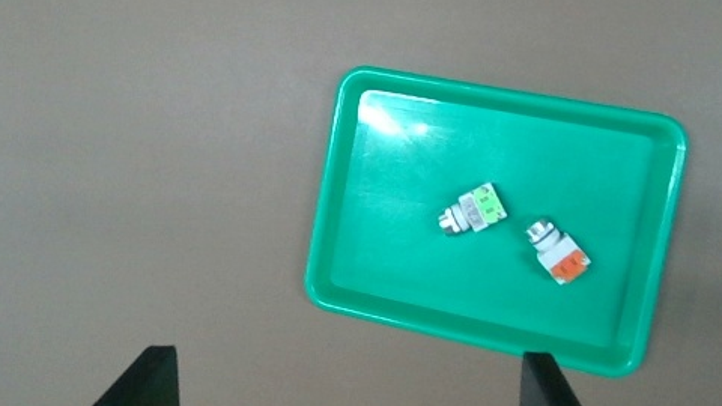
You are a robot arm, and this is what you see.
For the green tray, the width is 34cm.
